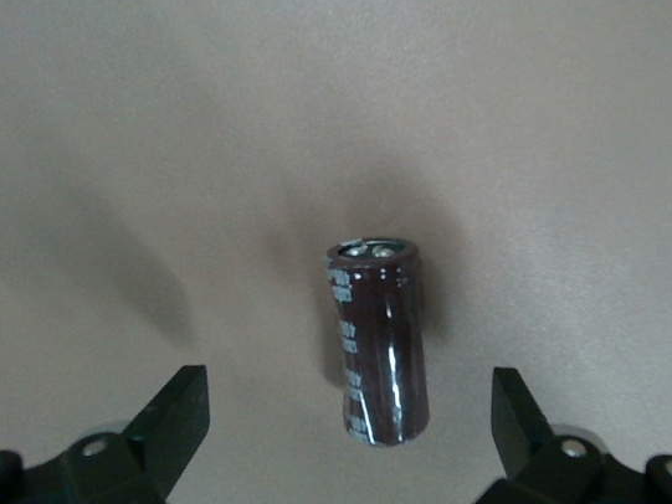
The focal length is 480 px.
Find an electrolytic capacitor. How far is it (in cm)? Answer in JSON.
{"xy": [376, 337], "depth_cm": 14.5}
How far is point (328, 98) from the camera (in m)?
0.158
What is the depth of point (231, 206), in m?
0.164
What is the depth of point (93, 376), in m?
0.175
